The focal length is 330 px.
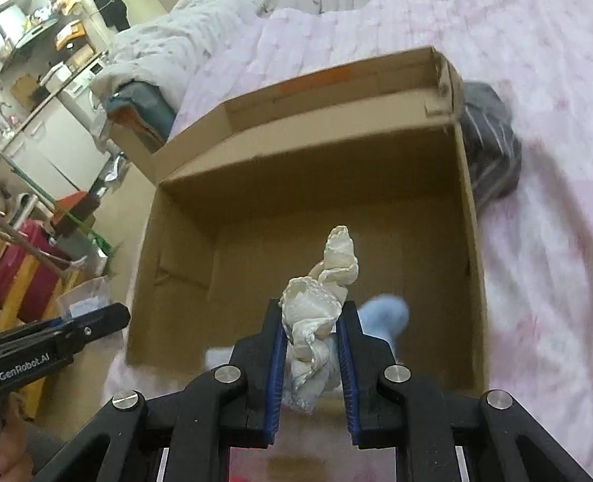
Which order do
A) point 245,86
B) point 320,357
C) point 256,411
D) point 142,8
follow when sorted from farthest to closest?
point 142,8 > point 245,86 > point 320,357 > point 256,411

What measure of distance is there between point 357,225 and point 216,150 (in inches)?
6.99

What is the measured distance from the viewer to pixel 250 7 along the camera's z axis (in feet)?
2.67

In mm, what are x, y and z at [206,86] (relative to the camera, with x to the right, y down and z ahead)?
(-185, -310, 608)

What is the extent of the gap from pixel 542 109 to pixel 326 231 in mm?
307

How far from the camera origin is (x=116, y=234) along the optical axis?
168.1cm

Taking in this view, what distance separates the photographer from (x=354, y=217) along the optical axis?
32.0 centimetres

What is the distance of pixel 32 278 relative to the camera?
49.72 inches

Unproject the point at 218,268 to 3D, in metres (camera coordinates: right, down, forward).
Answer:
(-0.088, 0.032, 0.373)

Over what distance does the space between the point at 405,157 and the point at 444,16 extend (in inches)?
21.72

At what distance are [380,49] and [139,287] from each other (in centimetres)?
54.3

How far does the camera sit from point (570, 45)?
336 mm

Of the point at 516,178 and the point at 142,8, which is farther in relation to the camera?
the point at 142,8

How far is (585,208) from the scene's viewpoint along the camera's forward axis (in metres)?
0.22

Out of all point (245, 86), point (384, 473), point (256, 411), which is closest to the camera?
point (256, 411)

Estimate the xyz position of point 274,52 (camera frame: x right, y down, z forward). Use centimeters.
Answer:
(-5.4, -41.8, 66.0)

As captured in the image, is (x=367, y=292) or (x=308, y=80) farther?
(x=308, y=80)

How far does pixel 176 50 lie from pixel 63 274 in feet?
4.14

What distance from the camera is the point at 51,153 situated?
6.544ft

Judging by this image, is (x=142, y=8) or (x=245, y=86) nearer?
(x=245, y=86)

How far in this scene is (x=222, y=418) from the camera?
2.69 inches

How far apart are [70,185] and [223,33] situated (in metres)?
2.14

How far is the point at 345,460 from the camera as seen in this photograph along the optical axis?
21.4 centimetres
